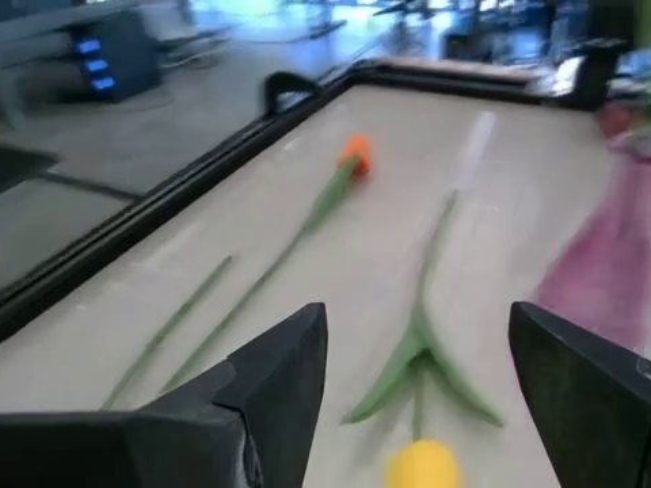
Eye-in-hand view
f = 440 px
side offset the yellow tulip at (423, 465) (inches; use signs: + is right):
0.5
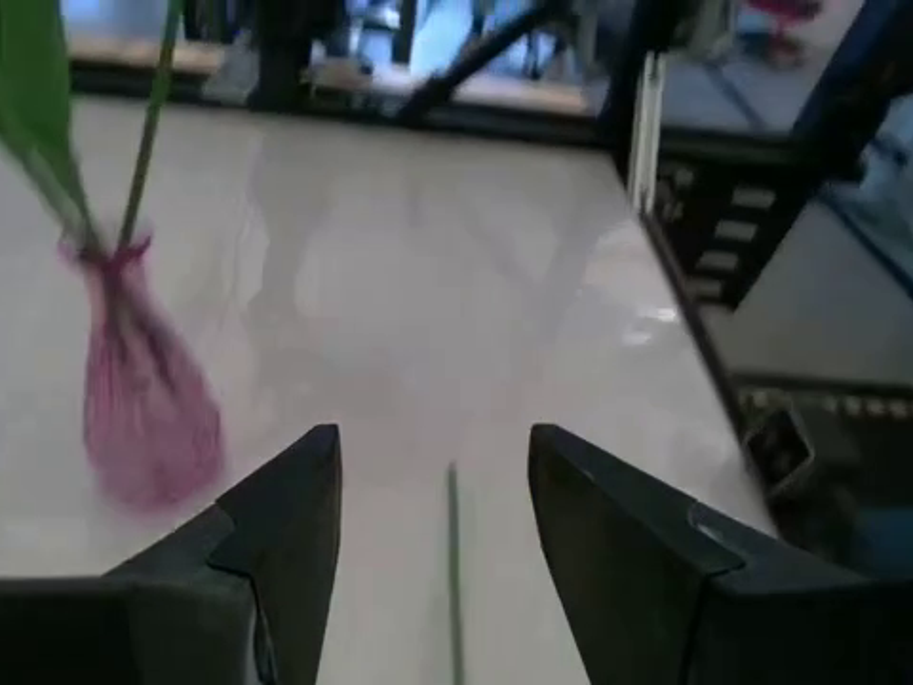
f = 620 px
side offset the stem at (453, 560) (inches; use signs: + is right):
1.1
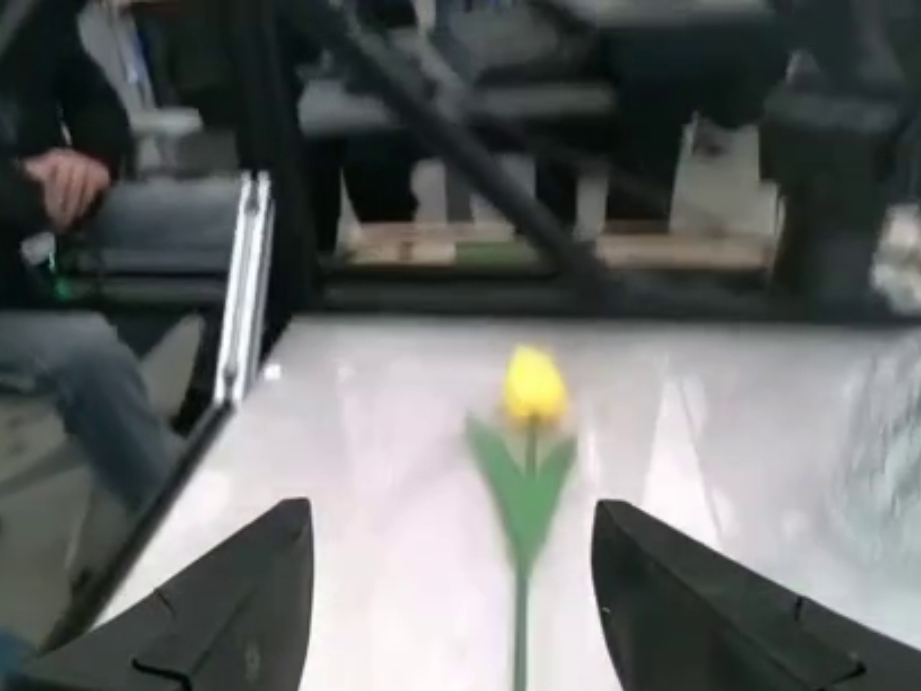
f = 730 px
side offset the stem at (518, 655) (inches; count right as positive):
1.6
